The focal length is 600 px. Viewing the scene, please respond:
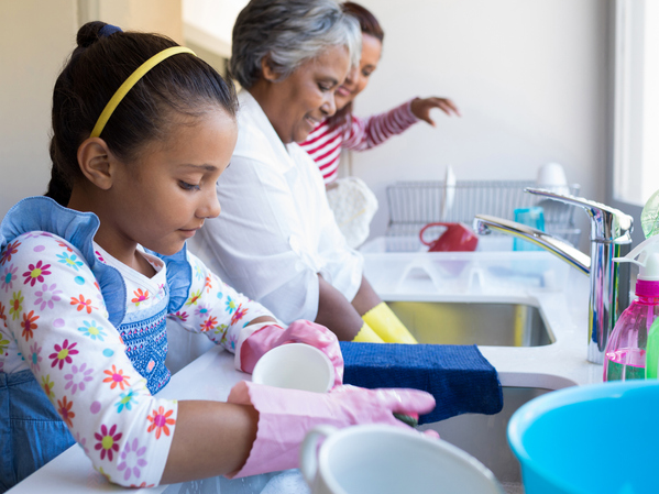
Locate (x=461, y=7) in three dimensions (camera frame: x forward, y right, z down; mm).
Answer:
(2149, 467, -849)

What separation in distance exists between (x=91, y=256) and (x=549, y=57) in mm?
1877

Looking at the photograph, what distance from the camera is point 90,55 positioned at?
0.77m

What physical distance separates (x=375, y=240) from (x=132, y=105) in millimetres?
1474

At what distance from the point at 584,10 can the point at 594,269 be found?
5.17 feet

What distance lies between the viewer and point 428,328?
4.62 ft

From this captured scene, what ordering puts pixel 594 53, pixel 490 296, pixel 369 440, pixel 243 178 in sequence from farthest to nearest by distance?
pixel 594 53 > pixel 490 296 > pixel 243 178 > pixel 369 440

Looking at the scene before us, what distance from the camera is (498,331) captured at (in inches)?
53.7

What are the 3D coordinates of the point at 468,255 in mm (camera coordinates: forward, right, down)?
(1796, 410, 26)

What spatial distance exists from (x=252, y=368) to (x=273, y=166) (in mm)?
458

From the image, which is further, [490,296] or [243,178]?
[490,296]

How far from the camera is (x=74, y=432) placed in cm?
55

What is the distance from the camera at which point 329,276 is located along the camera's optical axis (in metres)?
1.26

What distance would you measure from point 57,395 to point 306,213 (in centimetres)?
82

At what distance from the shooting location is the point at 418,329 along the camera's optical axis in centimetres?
142

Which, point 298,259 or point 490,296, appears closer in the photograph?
point 298,259

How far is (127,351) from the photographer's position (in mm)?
778

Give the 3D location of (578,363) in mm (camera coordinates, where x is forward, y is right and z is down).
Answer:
(843, 344, 162)

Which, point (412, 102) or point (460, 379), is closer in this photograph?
point (460, 379)

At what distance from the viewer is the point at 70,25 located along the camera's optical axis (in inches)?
61.6

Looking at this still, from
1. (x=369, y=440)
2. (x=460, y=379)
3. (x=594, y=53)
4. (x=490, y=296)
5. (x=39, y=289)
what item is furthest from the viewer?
(x=594, y=53)

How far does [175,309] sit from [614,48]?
5.72 feet

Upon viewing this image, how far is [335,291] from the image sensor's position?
46.3 inches
